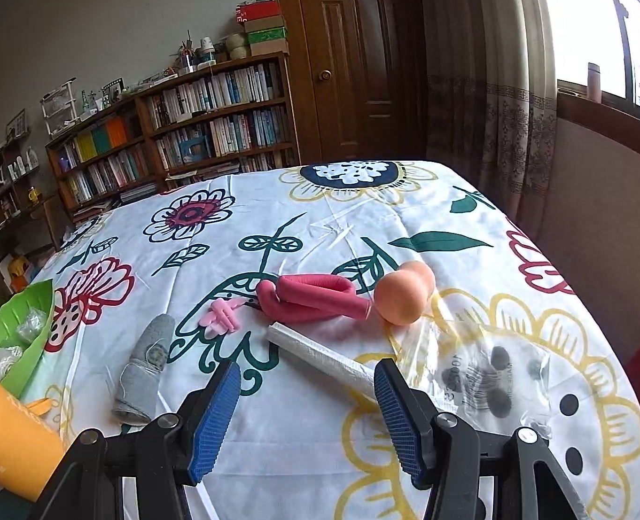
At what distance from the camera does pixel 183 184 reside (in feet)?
4.99

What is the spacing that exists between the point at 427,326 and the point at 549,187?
121.3 cm

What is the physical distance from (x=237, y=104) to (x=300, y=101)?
1.173 feet

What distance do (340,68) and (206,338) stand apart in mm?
1711

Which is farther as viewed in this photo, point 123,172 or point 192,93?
point 123,172

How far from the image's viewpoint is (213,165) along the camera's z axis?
148.7cm

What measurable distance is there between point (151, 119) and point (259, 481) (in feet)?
5.75

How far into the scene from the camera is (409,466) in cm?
6.6

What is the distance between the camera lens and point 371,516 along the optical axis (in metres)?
0.10

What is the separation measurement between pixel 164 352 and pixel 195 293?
0.250ft

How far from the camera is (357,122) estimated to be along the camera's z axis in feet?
5.29

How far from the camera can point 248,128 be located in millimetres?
1430

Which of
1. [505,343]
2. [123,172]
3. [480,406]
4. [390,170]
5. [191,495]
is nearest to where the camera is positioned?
[191,495]

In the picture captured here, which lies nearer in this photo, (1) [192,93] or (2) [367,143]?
(1) [192,93]

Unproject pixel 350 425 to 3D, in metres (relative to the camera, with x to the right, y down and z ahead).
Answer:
(0.019, 0.094, 0.146)

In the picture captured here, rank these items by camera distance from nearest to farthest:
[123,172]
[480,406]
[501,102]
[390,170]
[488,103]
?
[480,406], [390,170], [501,102], [488,103], [123,172]

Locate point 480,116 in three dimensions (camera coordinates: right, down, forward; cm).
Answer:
(78.0, -71.9, 113.0)

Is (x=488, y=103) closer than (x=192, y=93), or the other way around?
(x=488, y=103)

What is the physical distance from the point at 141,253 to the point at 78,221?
6.057 feet

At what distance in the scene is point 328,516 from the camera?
0.10 meters

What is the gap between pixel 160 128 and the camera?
1.33 m

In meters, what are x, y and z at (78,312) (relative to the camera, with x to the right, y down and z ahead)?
(-0.277, 0.052, 0.243)

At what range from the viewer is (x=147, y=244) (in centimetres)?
34.0
